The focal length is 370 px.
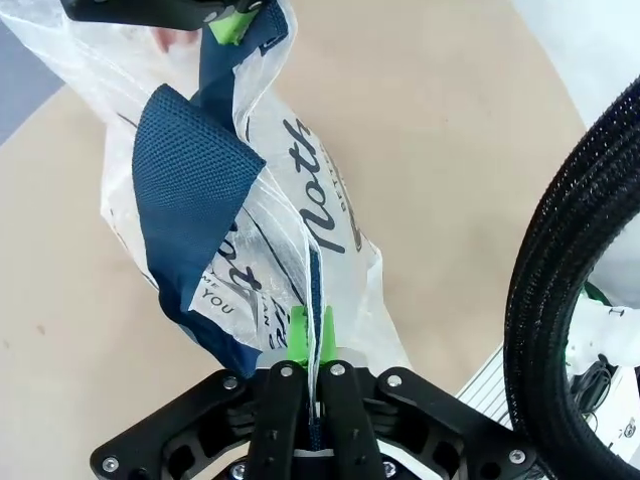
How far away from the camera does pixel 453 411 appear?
0.090m

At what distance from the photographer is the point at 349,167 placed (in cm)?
39.3

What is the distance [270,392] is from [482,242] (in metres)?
0.415

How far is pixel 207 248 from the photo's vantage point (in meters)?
0.115

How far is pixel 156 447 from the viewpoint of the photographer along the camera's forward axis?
0.249 feet

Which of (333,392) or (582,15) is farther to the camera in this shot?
(582,15)

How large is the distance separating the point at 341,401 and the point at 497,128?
1.555 feet

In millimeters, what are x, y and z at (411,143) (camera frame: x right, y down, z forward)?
(108, -114, 413)

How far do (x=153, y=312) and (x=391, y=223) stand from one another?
0.900 feet

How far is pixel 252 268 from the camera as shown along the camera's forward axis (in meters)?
0.148

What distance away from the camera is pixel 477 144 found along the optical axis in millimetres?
440

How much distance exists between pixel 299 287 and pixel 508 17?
59.4 cm

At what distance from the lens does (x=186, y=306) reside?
14.6cm

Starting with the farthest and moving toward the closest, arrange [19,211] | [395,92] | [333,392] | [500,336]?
1. [500,336]
2. [395,92]
3. [19,211]
4. [333,392]

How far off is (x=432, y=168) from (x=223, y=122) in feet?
1.150

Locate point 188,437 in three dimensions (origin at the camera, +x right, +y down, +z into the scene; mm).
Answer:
(-36, 54, 85)

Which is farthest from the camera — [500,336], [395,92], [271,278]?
[500,336]

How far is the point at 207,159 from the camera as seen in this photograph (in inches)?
3.60

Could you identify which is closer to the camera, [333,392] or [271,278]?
[333,392]

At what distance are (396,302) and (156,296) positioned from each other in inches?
10.34

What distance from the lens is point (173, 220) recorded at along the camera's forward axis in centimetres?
10.8

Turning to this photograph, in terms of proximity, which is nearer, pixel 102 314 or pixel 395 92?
pixel 102 314

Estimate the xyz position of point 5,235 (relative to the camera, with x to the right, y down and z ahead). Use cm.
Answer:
(-34.2, -0.6, 29.0)
